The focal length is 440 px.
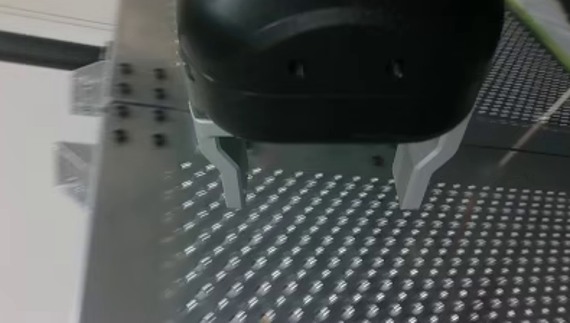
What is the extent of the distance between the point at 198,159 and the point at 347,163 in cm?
14.4

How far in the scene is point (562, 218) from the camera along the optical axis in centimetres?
47.4

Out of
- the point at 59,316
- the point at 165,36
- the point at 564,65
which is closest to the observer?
the point at 59,316

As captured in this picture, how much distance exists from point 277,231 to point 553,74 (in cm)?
67.5

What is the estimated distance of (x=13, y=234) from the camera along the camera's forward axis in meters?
0.29

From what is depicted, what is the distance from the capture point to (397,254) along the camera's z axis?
0.36 metres

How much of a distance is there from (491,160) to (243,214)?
324 millimetres

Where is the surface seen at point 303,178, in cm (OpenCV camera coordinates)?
(1.7, 1.5, 38.8)

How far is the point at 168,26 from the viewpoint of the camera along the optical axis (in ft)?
1.60

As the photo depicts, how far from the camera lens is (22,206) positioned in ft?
1.02

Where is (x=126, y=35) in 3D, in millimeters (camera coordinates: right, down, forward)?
(-160, -127, 451)

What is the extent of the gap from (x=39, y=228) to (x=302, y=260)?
0.601 feet

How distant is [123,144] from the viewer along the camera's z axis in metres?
0.35

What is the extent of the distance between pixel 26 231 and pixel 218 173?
0.14m

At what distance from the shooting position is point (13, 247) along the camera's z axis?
0.28 meters

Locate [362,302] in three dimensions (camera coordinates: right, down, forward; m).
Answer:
(0.057, 0.103, 0.317)

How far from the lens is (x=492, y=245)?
0.41 metres

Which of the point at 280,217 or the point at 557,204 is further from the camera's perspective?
the point at 557,204

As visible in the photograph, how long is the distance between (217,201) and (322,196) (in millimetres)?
94

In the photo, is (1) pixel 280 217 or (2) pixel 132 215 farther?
(1) pixel 280 217

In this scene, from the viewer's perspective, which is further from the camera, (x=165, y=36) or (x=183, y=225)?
(x=165, y=36)

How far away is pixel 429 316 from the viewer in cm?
32.7

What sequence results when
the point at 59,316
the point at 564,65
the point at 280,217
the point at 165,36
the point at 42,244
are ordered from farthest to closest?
1. the point at 564,65
2. the point at 165,36
3. the point at 280,217
4. the point at 42,244
5. the point at 59,316
